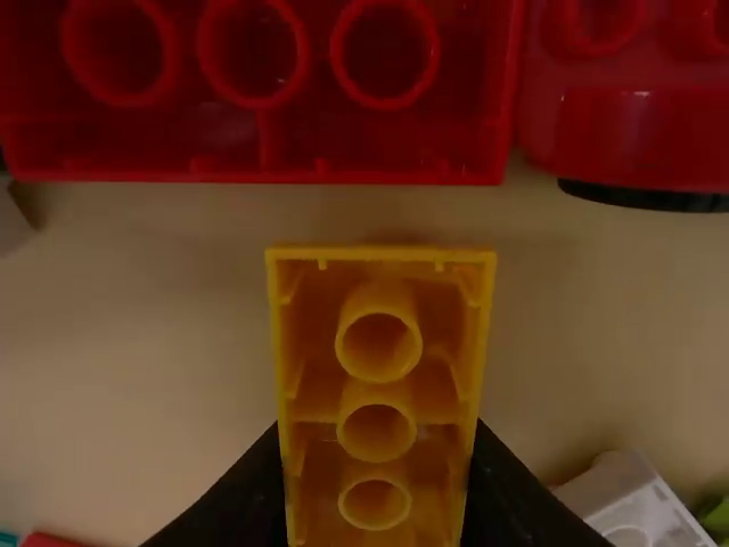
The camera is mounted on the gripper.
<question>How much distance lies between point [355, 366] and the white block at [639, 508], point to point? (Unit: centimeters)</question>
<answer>about 7.7 centimetres</answer>
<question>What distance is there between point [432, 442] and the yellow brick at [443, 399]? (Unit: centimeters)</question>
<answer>about 1.0 centimetres</answer>
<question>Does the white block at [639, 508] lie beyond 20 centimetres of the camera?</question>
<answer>no</answer>
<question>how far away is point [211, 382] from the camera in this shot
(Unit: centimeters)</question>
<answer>about 10.0 centimetres</answer>
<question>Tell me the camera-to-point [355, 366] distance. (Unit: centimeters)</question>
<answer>about 7.0 centimetres</answer>
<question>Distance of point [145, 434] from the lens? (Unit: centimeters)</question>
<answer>about 10.5 centimetres</answer>
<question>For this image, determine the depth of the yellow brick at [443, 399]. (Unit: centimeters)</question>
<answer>about 7.4 centimetres</answer>
